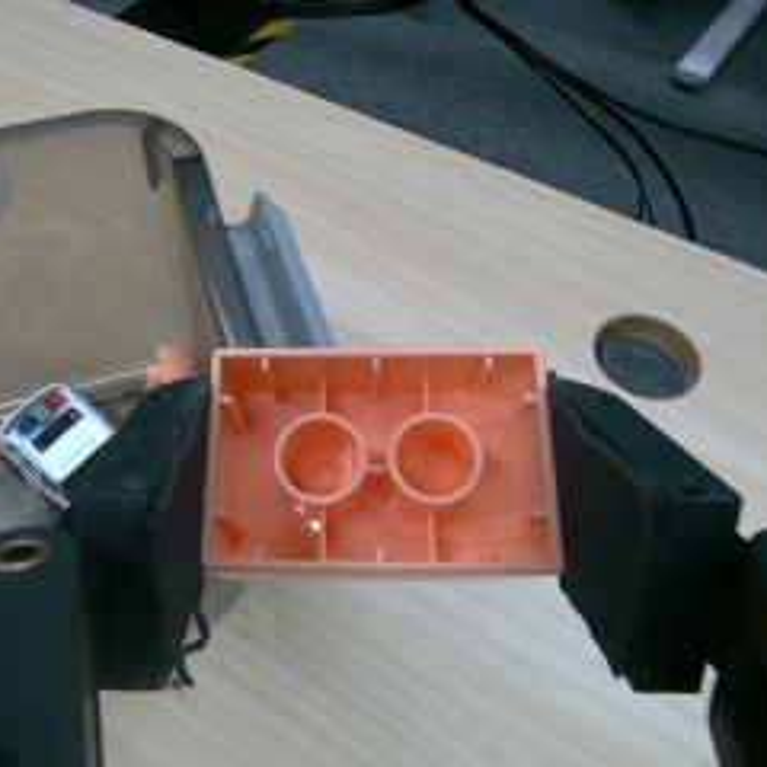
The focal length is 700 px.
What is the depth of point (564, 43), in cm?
155.1
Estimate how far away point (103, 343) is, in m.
0.319
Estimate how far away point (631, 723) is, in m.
0.246
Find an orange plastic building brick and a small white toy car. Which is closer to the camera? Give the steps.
Orange plastic building brick: pixel (381, 455), depth ~ 9.5 cm
Small white toy car: pixel (55, 429), depth ~ 26.7 cm
Comparison: 9.5 < 26.7
Closer: orange plastic building brick
